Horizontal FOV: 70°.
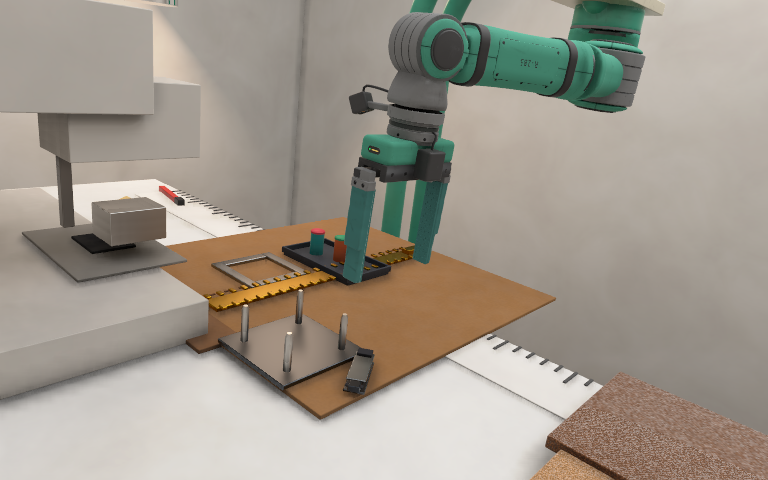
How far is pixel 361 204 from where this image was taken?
640 mm

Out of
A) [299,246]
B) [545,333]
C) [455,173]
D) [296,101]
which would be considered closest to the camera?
[299,246]

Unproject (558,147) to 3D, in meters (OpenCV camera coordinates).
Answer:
(0.731, -0.388, 2.302)

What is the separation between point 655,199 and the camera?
207.5 cm

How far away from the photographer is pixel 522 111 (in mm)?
2387

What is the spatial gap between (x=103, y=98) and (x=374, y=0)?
7.548 ft

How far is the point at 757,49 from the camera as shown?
1796 mm

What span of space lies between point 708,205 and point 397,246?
1.238 metres

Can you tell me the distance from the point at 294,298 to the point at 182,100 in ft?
1.357

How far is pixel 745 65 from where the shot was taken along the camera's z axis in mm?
1824

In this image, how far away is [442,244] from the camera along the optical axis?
2791 millimetres

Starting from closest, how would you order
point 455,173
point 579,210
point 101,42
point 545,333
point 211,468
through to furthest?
point 211,468 < point 101,42 < point 579,210 < point 545,333 < point 455,173

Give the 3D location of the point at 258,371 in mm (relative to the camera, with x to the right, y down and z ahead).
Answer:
(-184, 193, 806)

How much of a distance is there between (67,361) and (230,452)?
0.275 metres

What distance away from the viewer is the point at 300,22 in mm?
3225

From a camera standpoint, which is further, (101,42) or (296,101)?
(296,101)

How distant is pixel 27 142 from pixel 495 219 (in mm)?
2098

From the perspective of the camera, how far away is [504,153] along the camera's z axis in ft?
8.125

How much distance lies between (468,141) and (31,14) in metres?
2.060

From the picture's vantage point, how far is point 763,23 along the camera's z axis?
177.5cm

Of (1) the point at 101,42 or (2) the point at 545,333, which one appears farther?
(2) the point at 545,333

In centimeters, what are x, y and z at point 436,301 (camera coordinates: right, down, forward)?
(10.8, 12.7, 113.5)

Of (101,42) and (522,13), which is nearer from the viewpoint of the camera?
(101,42)
